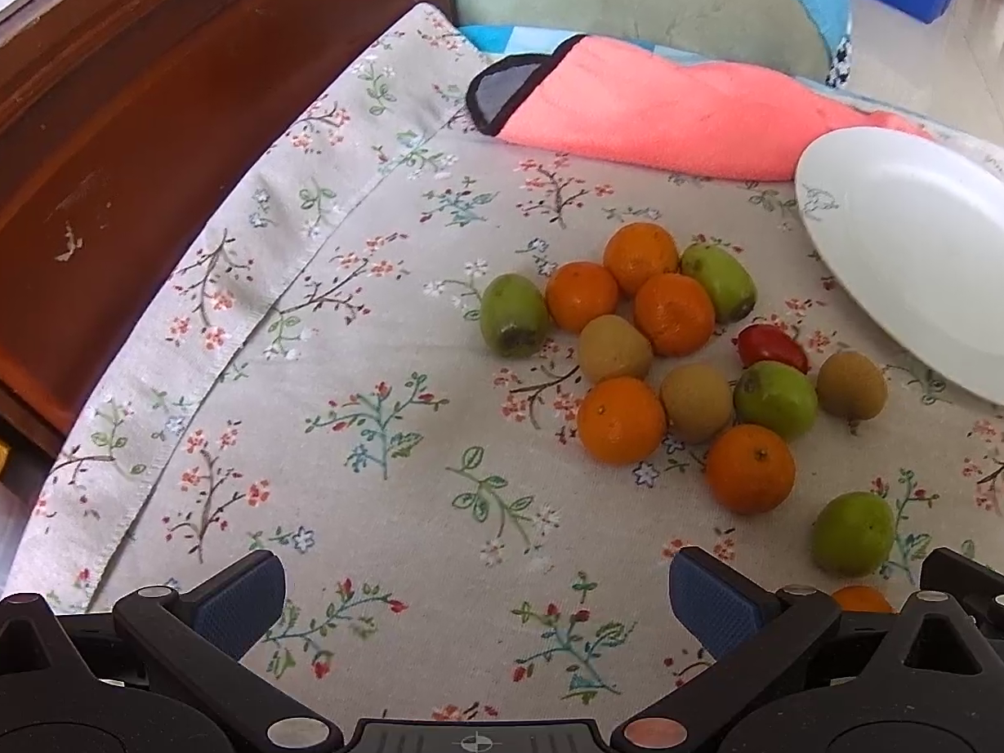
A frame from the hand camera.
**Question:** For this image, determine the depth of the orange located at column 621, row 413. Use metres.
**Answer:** 0.207 metres

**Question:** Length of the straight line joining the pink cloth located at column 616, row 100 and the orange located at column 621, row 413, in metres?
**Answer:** 0.201 metres

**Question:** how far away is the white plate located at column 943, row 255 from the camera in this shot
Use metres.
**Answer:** 0.254 metres

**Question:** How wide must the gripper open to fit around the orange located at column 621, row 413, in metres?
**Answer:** 0.031 metres

